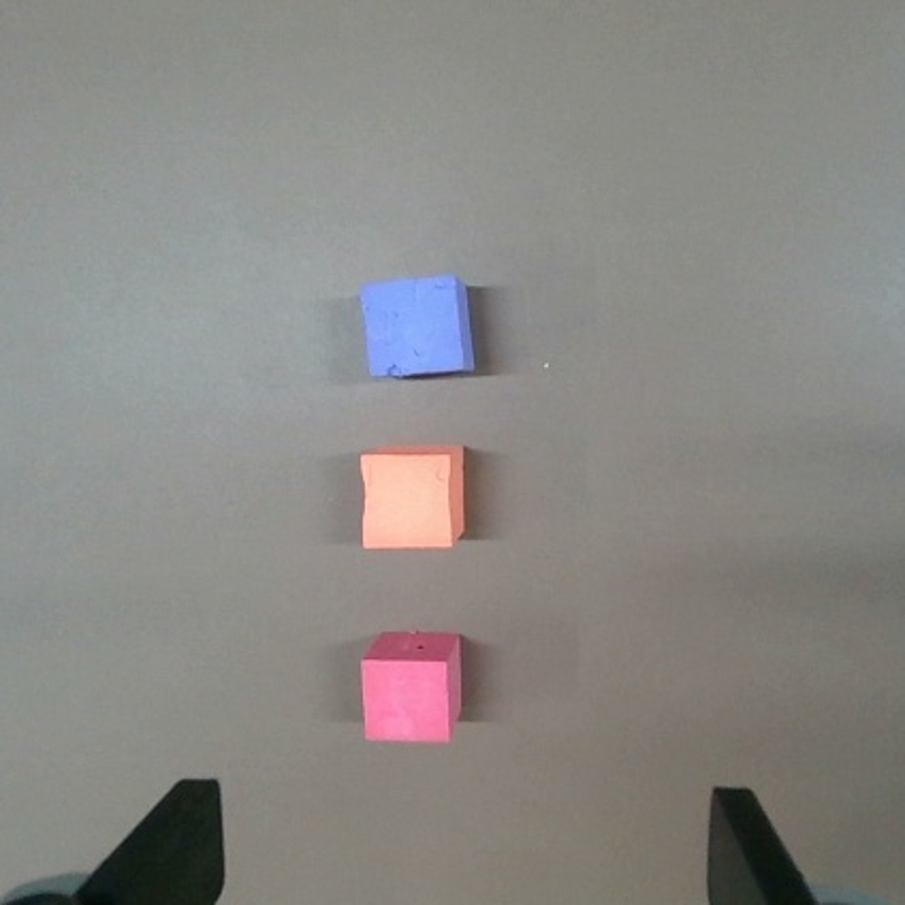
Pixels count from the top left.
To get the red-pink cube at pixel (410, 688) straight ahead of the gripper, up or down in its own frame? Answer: down
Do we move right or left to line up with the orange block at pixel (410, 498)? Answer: left
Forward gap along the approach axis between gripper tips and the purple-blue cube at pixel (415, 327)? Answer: 37.3 centimeters
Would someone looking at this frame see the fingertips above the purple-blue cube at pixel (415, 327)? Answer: nope
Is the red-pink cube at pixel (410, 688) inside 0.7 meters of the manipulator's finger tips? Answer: yep
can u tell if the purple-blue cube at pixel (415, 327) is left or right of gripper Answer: left
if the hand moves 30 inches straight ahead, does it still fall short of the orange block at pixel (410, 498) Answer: nope
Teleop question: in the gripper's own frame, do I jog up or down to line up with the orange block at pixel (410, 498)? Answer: up
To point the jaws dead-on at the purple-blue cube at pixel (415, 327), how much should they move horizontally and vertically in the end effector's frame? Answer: left: 5.6 centimeters / up: 15.3 centimeters
